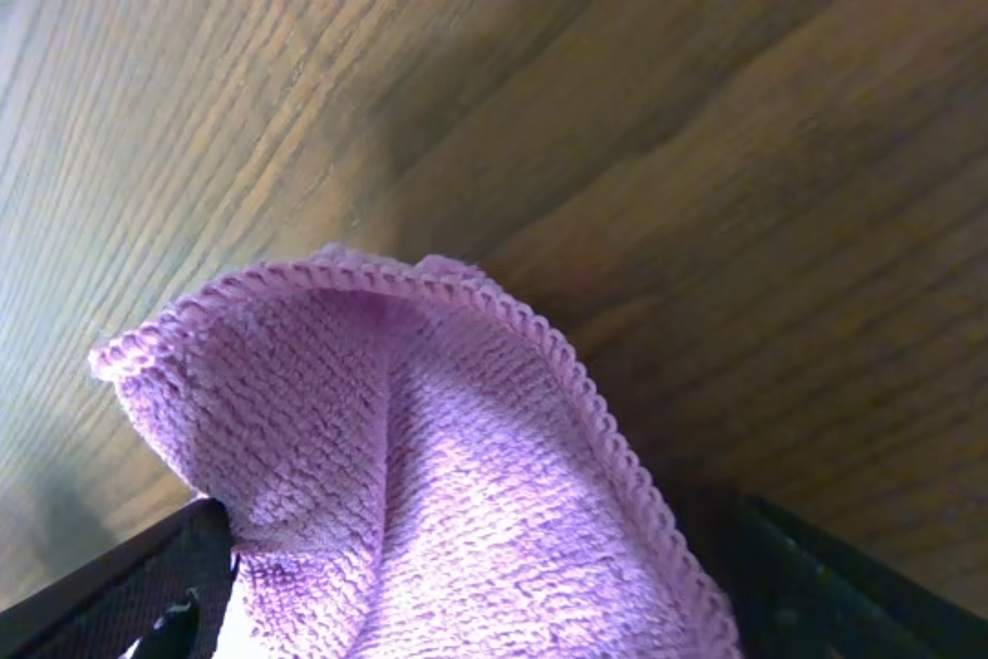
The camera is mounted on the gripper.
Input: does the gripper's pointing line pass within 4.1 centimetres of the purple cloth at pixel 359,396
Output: yes
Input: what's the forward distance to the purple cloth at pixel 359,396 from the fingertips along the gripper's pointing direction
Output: 1.9 centimetres
